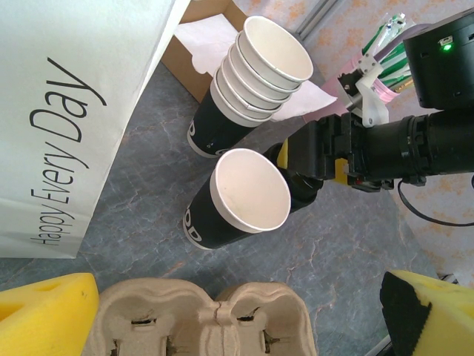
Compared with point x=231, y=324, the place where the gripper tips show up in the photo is higher.
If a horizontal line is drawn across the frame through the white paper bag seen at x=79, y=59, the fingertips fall below it.
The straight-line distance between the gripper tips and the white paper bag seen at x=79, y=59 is 8.8 centimetres.
